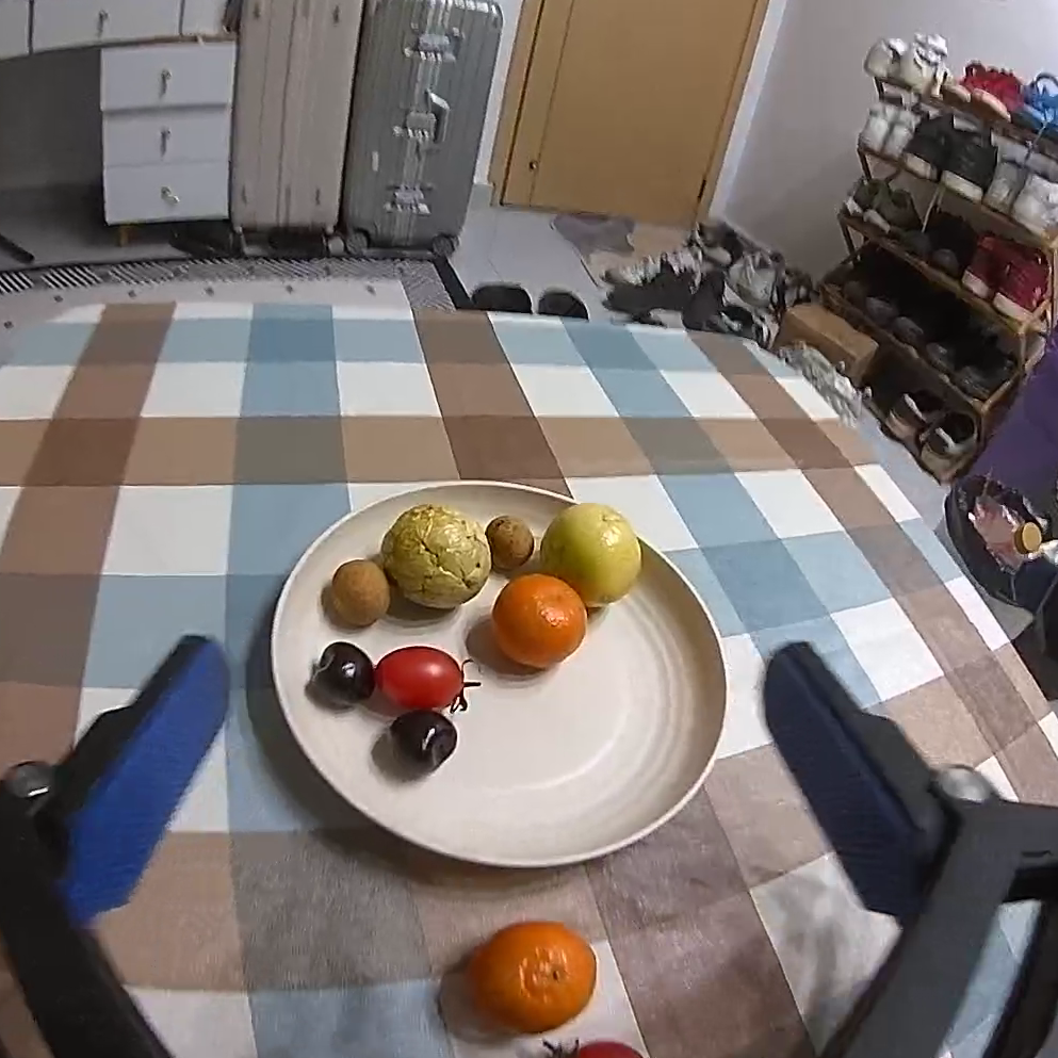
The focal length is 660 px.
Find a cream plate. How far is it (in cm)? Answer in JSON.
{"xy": [574, 755], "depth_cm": 32.9}
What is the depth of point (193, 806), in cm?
26.4
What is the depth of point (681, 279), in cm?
226.7
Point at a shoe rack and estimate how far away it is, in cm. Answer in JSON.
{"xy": [994, 409], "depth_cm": 160.9}
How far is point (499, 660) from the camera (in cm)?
37.0
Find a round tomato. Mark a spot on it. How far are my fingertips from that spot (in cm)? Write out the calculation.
Where the fingertips would meet: at (494, 626), depth ~ 13.1 cm
Round tomato: at (420, 679), depth ~ 31.4 cm
Ahead = object depth - fingertip depth = 31.4 - 13.1 = 18.3 cm
Right of the fingertips ~ -3.7 cm
Down from the fingertips ~ 7.7 cm
Straight-line distance = sqrt(ahead**2 + right**2 + down**2) = sqrt(18.3**2 + (-3.7)**2 + 7.7**2) = 20.2 cm
